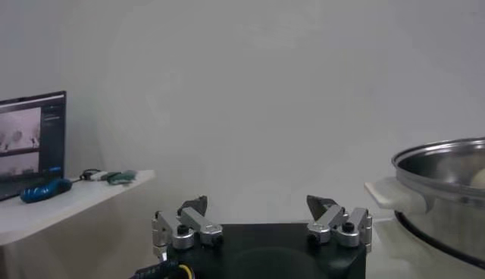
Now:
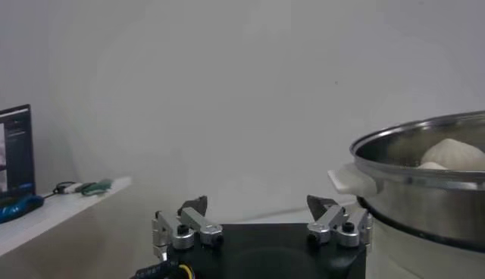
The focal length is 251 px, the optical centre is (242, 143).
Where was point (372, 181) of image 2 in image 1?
[420, 198]
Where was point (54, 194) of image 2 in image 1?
[80, 180]
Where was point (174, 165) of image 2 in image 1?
[198, 163]
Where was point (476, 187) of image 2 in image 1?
out of view
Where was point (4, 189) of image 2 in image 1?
[35, 170]
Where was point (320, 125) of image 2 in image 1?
[352, 134]
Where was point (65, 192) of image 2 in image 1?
[91, 179]
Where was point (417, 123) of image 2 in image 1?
[471, 140]
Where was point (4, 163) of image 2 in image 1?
[37, 145]
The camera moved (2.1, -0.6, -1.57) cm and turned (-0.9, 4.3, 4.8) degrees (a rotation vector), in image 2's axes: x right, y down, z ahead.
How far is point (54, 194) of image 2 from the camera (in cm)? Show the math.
Same point in image 1: (80, 180)
Lens distortion: small
With the camera's turn undone = (80, 180) rotated by (0.9, -4.3, -4.8) degrees = (56, 193)
Disparity in x = 56 - 54 = 2 px, too small to triangulate
Depth by eye: about 62.6 cm
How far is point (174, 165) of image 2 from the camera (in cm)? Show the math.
Same point in image 1: (198, 163)
Lens distortion: small
With the camera's turn undone = (198, 163) rotated by (0.9, -4.3, -4.8) degrees = (180, 164)
Disparity in x = 180 - 174 = 6 px, too small to triangulate
Depth by eye: about 74.0 cm
